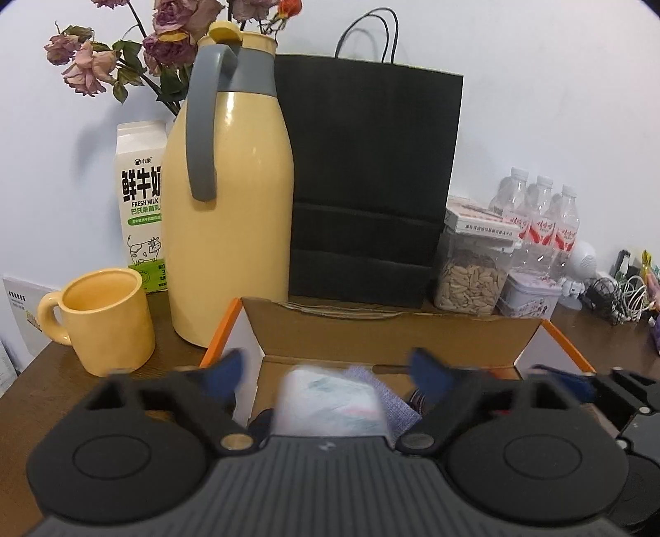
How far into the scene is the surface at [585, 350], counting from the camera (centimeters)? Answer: I'd say 34.9 centimeters.
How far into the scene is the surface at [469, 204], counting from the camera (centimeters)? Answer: I'd say 42.1 centimeters.
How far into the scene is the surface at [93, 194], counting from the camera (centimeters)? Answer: I'd say 49.3 centimeters.
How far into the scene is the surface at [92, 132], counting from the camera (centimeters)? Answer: I'd say 43.9 centimeters.
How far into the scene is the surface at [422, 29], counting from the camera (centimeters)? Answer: I'd say 36.5 centimeters.
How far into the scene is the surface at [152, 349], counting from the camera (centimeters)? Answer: I'd say 27.6 centimeters.
